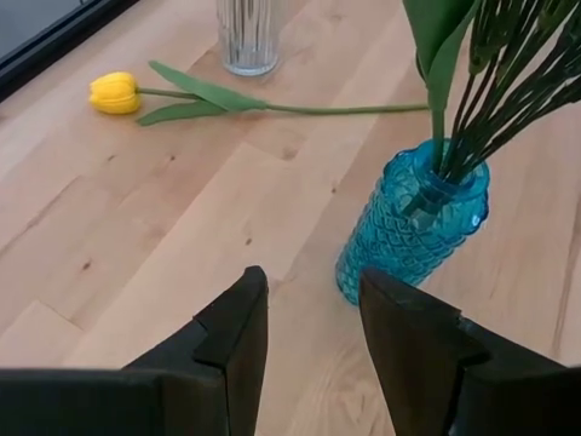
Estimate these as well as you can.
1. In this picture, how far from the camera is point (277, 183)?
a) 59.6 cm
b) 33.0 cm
b
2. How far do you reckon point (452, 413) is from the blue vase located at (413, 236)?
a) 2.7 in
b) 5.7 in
b
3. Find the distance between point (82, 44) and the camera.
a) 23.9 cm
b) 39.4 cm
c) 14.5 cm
b
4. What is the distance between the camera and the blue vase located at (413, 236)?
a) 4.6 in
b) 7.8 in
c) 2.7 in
b
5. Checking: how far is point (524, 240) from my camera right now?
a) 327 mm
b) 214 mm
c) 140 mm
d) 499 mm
a
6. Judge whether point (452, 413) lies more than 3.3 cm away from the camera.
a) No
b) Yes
b
